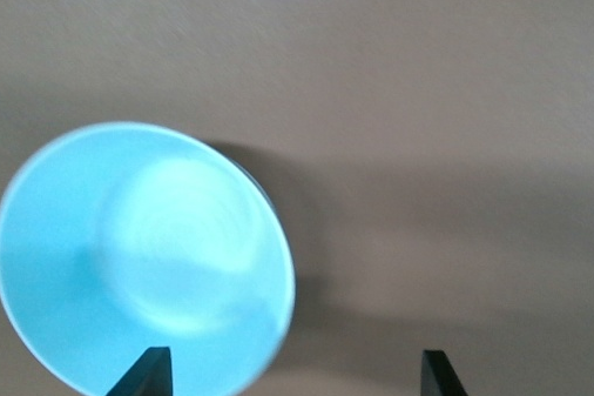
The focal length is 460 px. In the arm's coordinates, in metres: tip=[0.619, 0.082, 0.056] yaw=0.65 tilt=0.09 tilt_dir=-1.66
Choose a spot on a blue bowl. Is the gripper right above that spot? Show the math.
Blue bowl: at (137, 241)
Going straight down, the gripper lands at: (313, 300)
Error right in the picture ≈ -0.081 m
Error up in the picture ≈ 0.030 m
Picture right, in the arm's axes = (cos(yaw), sin(yaw)) = (cos(0.65), sin(0.65)) = (0.796, 0.605)
Picture up, in the arm's axes = (-sin(yaw), cos(yaw)) = (-0.605, 0.796)
Move = error right × picture right + error up × picture up = -0.081 × (0.796, 0.605) + 0.030 × (-0.605, 0.796) = (-0.083, -0.025) m
Target = tip + move = (0.619, 0.082) + (-0.083, -0.025) = (0.536, 0.057) m
Length of the move = √((-0.083)² + (-0.025)²) = 0.087 m
Lined up (within 0.02 m)? 0.087 ≥ 0.02, so no
